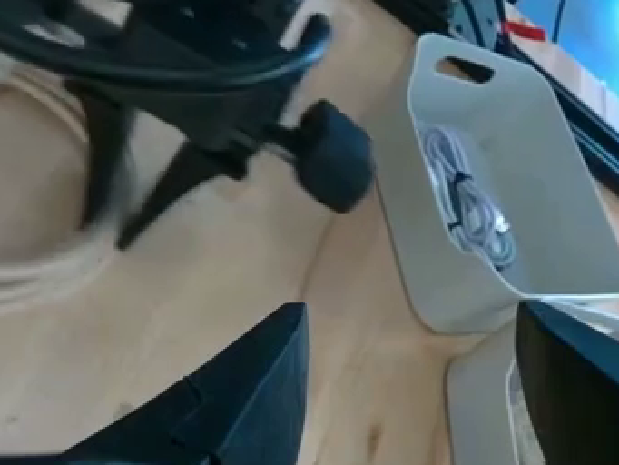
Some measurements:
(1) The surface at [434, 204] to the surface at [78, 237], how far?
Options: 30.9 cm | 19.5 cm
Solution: 19.5 cm
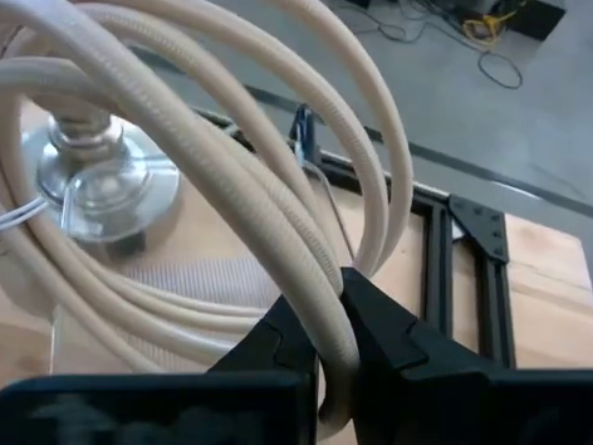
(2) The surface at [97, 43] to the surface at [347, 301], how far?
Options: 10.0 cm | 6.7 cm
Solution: 6.7 cm
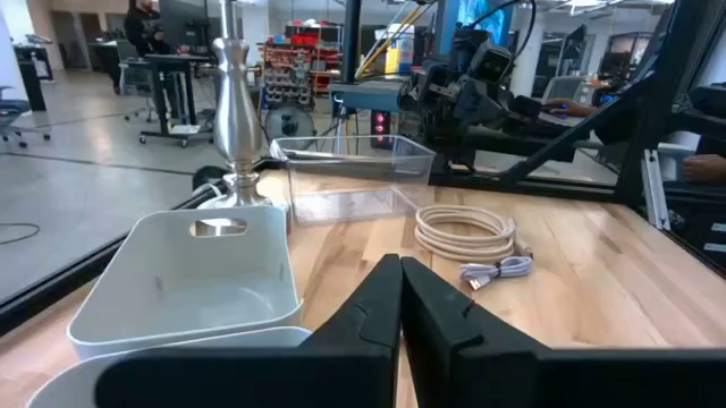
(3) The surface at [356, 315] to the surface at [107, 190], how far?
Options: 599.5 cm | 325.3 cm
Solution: 325.3 cm
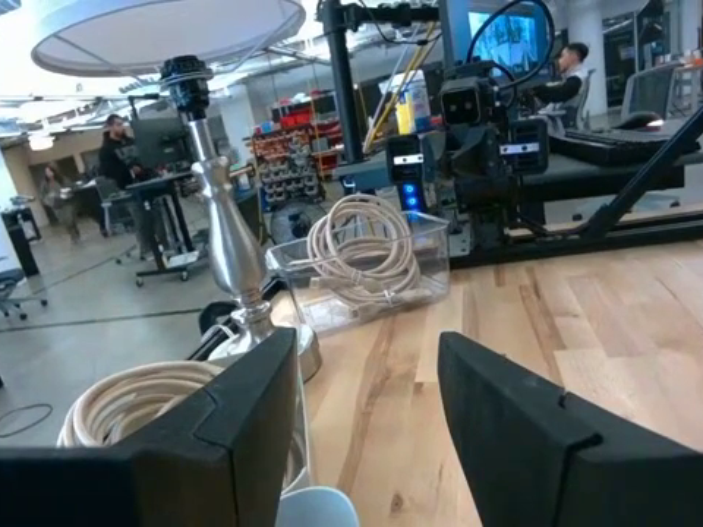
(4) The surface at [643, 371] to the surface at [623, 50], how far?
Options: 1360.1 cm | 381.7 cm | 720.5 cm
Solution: 381.7 cm
